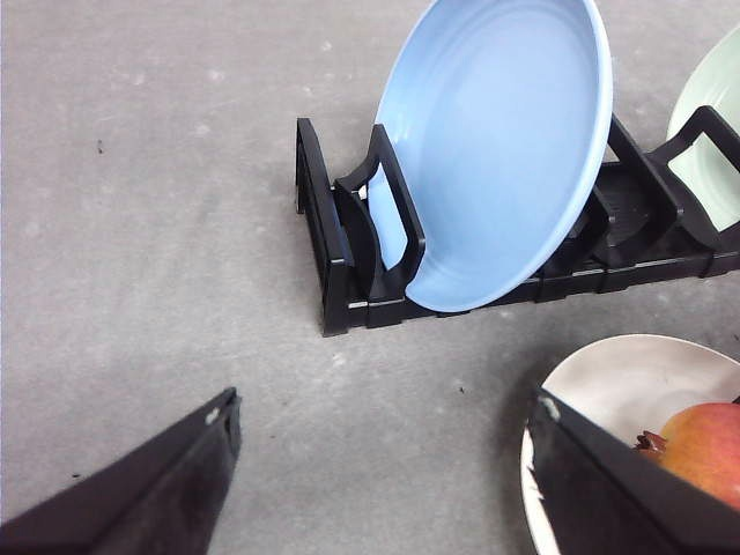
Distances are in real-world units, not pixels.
I'm wondering how far pixel (161, 142) is from pixel (17, 452). Tell me briefly.
=> approx 247 mm
I'm wondering how far pixel (207, 146) is from pixel (678, 460). Tell me briefly.
=> approx 386 mm
I'm wondering how far pixel (67, 120) is from pixel (429, 282). Tell me briefly.
=> approx 321 mm
